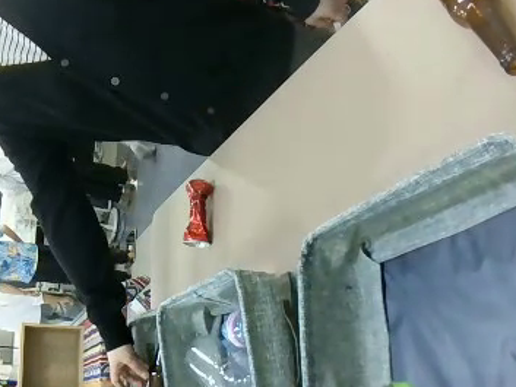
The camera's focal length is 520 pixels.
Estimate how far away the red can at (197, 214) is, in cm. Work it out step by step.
Real size ≈ 12.6 cm
Opposite edges: (197, 246), (199, 180)
Size in pixels = √((199 − 197)² + (246 − 180)²) = 66 px
Depth = focal length × real size ÷ size in pixels = 520 × 12.6 ÷ 66 = 99.3 cm
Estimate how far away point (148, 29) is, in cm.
83.9
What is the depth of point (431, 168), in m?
0.39
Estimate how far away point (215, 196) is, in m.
0.99
